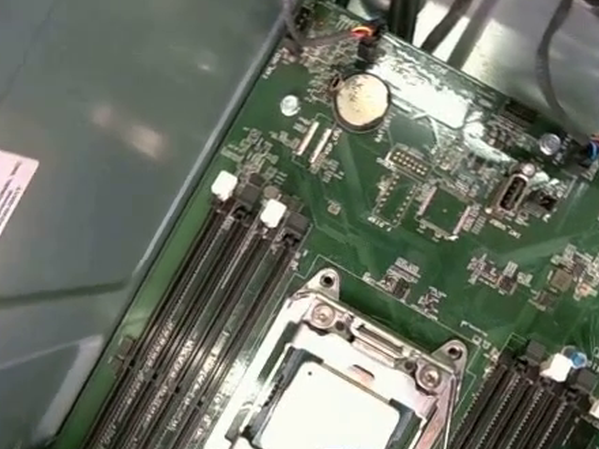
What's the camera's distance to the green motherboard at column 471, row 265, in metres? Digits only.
0.205

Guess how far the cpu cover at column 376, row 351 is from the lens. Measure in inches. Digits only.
7.9

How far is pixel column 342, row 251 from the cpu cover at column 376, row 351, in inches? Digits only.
1.6

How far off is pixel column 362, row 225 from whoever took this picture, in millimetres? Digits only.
209

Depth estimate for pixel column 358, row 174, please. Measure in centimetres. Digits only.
21.0

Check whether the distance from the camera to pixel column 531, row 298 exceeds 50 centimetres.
no

